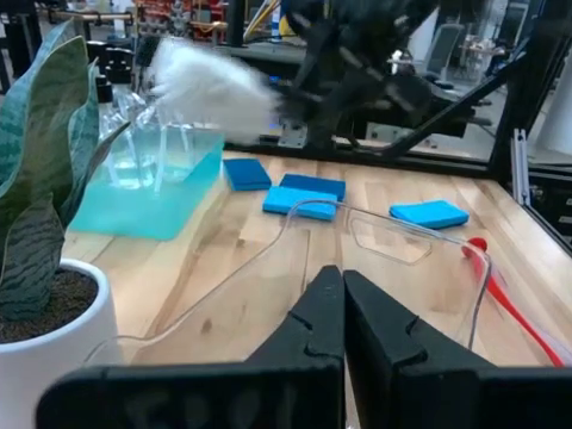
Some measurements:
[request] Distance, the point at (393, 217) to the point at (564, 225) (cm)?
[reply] 47.4 centimeters
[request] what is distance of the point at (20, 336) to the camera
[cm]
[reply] 25.9 centimeters
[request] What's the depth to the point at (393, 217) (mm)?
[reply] 575 millimeters
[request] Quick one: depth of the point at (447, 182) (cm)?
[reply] 69.5 centimeters
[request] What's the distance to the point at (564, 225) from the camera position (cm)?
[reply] 77.7 centimeters
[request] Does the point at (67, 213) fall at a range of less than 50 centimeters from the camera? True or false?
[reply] true
